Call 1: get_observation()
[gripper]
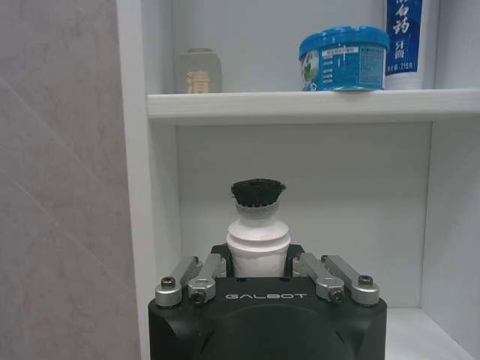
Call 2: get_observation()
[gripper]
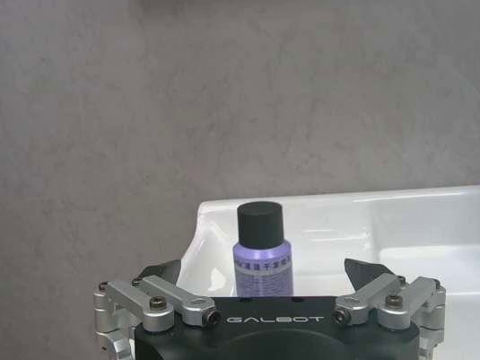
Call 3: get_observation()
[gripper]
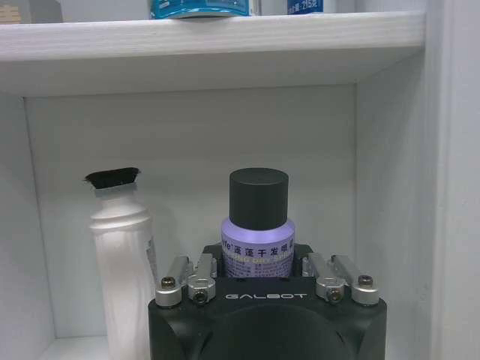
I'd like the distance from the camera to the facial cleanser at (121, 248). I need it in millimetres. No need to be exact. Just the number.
186
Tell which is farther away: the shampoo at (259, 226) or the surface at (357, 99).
surface at (357, 99)
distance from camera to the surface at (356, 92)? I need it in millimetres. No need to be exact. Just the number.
245
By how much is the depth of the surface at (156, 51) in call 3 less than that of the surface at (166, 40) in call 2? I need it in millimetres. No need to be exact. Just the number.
285
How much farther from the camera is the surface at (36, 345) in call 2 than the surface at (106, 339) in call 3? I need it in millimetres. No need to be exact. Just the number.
330
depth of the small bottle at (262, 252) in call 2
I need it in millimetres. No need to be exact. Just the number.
242
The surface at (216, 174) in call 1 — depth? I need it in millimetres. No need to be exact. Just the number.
323
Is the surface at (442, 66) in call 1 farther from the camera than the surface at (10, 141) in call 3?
Yes.
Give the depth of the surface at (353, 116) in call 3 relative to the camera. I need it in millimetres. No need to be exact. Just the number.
248
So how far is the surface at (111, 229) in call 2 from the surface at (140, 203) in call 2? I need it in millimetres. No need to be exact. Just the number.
63
